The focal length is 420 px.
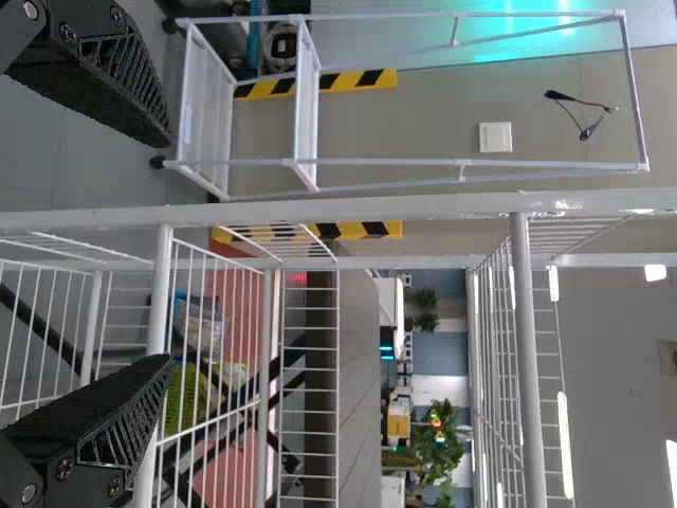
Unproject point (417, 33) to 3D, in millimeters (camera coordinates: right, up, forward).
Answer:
(346, 940, 1792)

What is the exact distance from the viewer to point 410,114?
65.82 inches

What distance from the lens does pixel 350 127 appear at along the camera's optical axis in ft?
5.619

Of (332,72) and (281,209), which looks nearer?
(281,209)

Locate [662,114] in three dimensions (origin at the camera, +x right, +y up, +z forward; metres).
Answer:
(1.169, 0.486, 1.480)

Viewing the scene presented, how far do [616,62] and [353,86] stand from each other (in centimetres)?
100.7

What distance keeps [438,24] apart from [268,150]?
916 millimetres

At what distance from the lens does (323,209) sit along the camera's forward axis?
0.298 meters

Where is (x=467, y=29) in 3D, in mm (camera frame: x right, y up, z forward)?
(547, 934, 1743)

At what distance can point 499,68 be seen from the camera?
1.648 meters

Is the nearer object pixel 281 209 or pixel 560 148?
pixel 281 209

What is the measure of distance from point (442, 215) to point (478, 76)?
1614mm

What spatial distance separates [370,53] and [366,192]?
25.82 inches

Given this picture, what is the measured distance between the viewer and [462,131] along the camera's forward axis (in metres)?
1.612

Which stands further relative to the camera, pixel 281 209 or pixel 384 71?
pixel 384 71

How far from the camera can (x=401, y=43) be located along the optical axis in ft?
5.882

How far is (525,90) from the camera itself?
1.604 metres

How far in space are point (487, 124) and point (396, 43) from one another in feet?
1.834

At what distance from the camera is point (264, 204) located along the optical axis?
30.6cm

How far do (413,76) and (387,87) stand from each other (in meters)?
0.112

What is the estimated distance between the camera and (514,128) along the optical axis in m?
1.575
